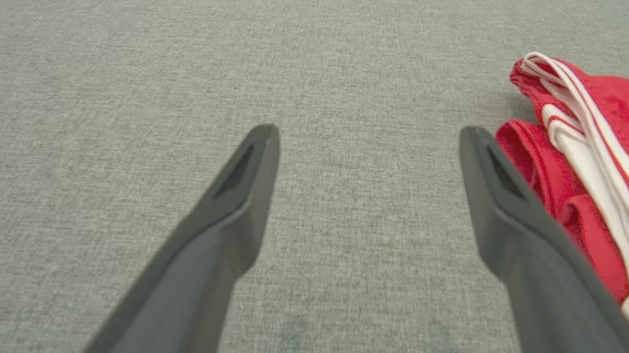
1. which one closer to camera, point (481, 43) or point (195, 102)? Use a full sentence.
Depth-wise, of point (481, 43) and point (195, 102), the nearer is point (195, 102).
2. So how far away from us is point (80, 138) in this picture? Use a full sentence.
In this image, the depth of point (80, 138) is roughly 0.212 m.
3. how much behind point (537, 304) is point (609, 188)
Use a full sentence.
In this image, point (609, 188) is behind point (537, 304) by roughly 0.088 m.
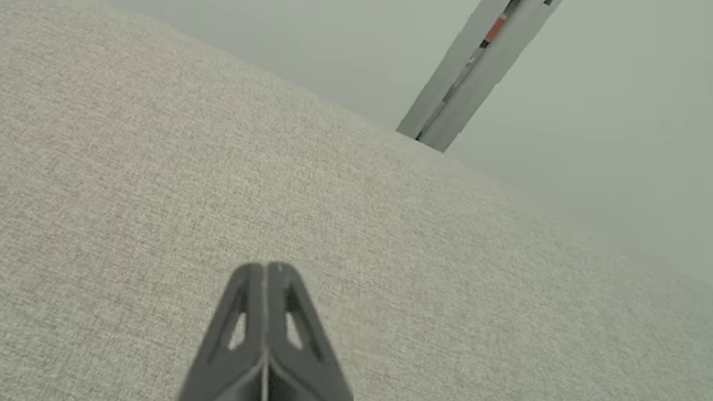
4. which one closer to camera, point (582, 268) or point (604, 140)? Use a full sentence.
Depth-wise, of point (582, 268) and point (604, 140), the nearer is point (582, 268).
5. So how far away from us is point (435, 144) in this picture? Use a full sentence.
In this image, the depth of point (435, 144) is roughly 0.782 m.
6. how much behind point (573, 393) is point (279, 39)
Use a full sentence.
In this image, point (279, 39) is behind point (573, 393) by roughly 0.400 m.
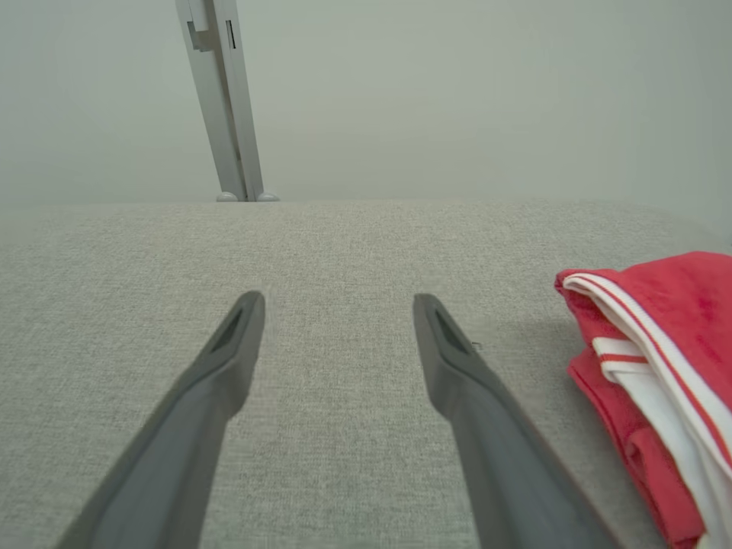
7. which one closer to camera, point (311, 490) or point (109, 125)? Use a full sentence.
Depth-wise, of point (311, 490) and point (109, 125), the nearer is point (311, 490).
8. So how far away from us is point (129, 258) in this picture? Use a full sentence.
In this image, the depth of point (129, 258) is roughly 0.291 m.
9. how much behind point (209, 293) is point (486, 219)
Use a full sentence.
In this image, point (486, 219) is behind point (209, 293) by roughly 0.093 m.
